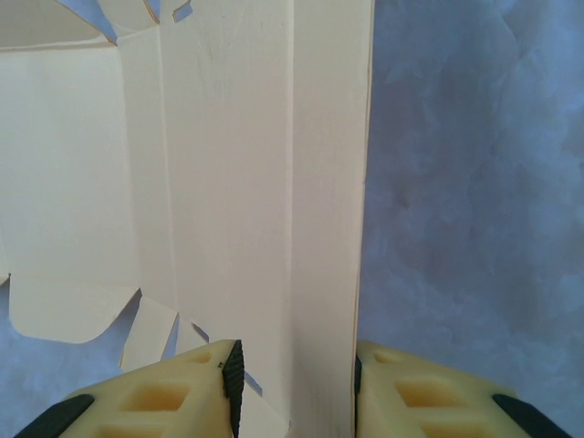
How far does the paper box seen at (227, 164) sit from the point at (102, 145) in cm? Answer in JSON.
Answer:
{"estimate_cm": 11.6}
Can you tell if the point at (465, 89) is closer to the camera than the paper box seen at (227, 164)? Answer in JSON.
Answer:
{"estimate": false}
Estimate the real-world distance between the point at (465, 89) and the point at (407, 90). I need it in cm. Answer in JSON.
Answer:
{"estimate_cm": 4.0}
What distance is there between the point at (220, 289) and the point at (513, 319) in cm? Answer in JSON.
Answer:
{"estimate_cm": 22.0}
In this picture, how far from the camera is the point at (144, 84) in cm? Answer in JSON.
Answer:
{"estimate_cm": 17.8}
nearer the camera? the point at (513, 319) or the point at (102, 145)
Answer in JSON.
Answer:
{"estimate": "point at (102, 145)"}
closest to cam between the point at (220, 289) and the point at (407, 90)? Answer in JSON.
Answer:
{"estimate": "point at (220, 289)"}
